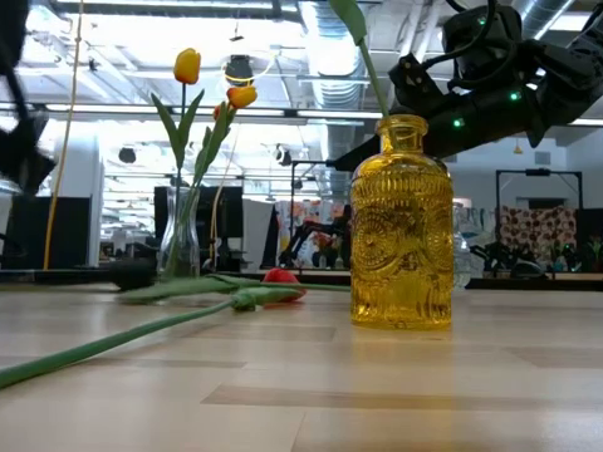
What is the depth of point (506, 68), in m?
0.42
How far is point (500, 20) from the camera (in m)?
0.41
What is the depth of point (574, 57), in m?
0.38
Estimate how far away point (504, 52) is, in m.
0.41
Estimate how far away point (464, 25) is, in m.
0.42
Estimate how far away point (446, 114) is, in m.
0.41
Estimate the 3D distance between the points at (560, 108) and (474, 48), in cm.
10.5
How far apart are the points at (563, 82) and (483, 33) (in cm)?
9.2
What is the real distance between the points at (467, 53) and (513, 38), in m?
0.05
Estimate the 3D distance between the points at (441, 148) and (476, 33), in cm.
11.8
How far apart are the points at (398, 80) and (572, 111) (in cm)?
17.3
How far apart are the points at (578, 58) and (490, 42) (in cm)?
8.2
